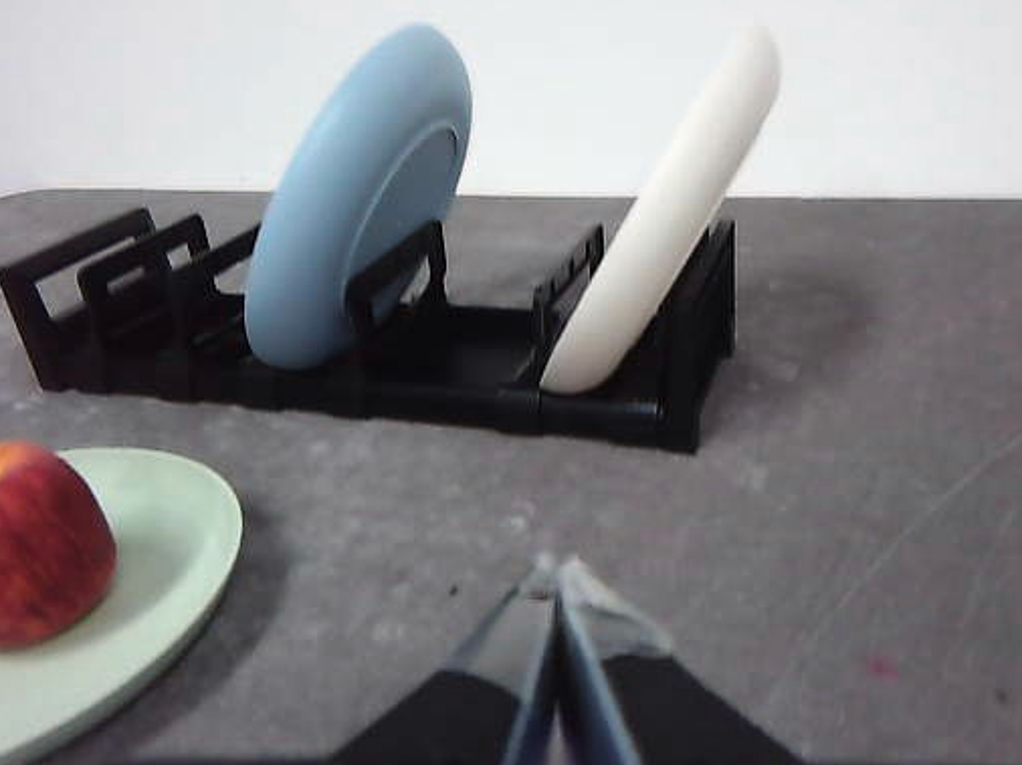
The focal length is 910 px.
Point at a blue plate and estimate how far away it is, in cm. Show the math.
Pixel: (364, 194)
Edge pixels: (276, 365), (445, 39)
Apparent size = sqrt((445 - 276)^2 + (365 - 39)^2) = 367 px
Real size: about 18.2 cm
Depth = focal length * real size / apparent size = 910 * 18.2 / 367 = 45.1 cm
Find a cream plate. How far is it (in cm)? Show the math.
Pixel: (675, 202)
Edge pixels: (570, 392), (772, 38)
Apparent size = sqrt((772 - 570)^2 + (392 - 38)^2) = 408 px
Real size: about 17.2 cm
Depth = focal length * real size / apparent size = 910 * 17.2 / 408 = 38.4 cm
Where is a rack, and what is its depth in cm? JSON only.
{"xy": [445, 362], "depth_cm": 53.0}
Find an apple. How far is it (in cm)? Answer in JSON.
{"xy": [5, 545], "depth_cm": 31.5}
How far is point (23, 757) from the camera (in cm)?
29.0
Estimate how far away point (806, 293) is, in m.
0.58
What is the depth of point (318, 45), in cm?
81.7
